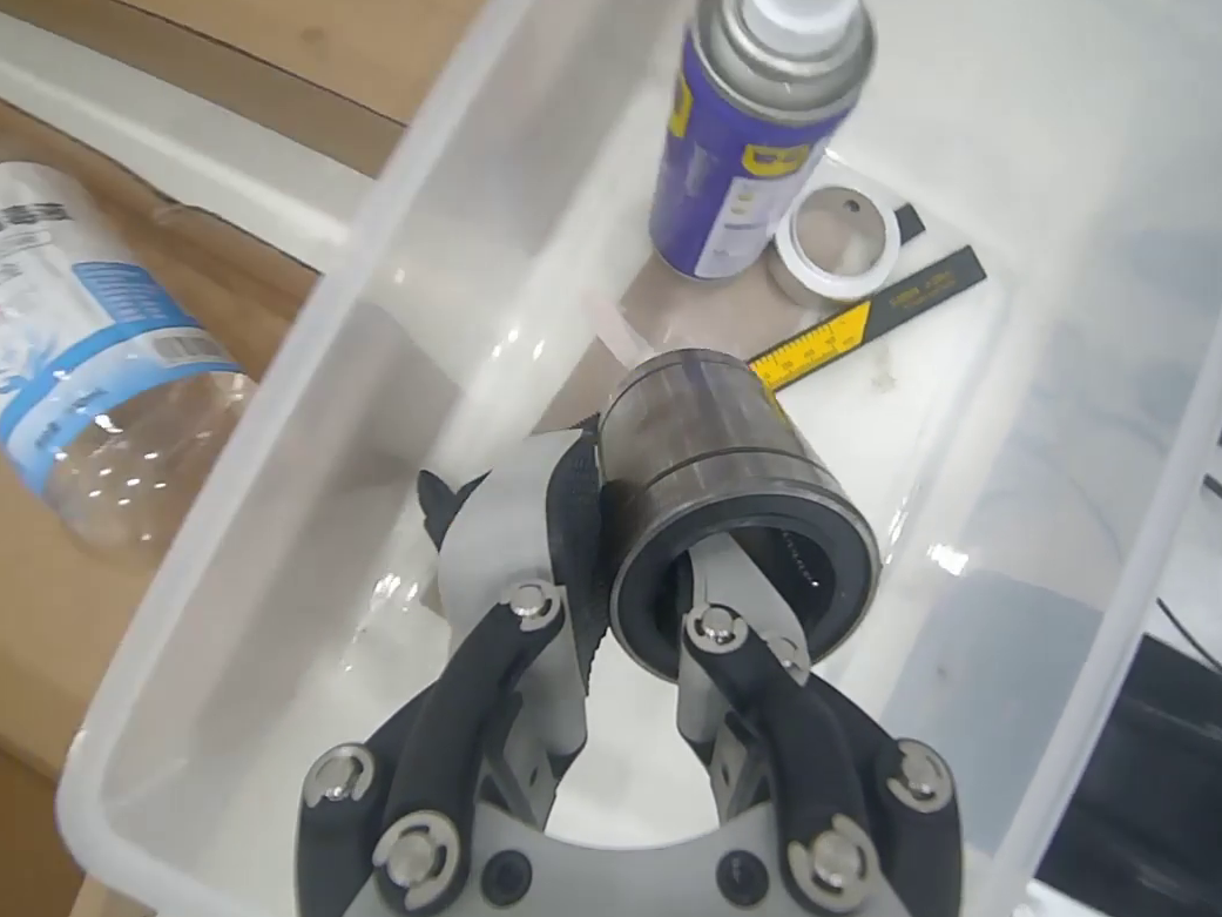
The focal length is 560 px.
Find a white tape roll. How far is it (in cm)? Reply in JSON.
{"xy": [837, 241], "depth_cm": 21.6}
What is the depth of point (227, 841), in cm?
19.7
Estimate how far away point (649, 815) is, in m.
0.21
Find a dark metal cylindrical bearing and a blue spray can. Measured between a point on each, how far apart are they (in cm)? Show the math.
Dark metal cylindrical bearing: at (707, 492), depth ≈ 10.3 cm
Blue spray can: at (750, 139), depth ≈ 13.0 cm
Gap across the image ≈ 8.4 cm
Depth gap = 13.0 − 10.3 = 2.7 cm
Total distance = √(gap across the image² + depth gap²) = √(8.4² + 2.7²) = 8.8 cm
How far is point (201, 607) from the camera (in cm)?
11.2
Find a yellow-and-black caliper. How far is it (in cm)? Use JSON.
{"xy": [871, 318], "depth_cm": 21.5}
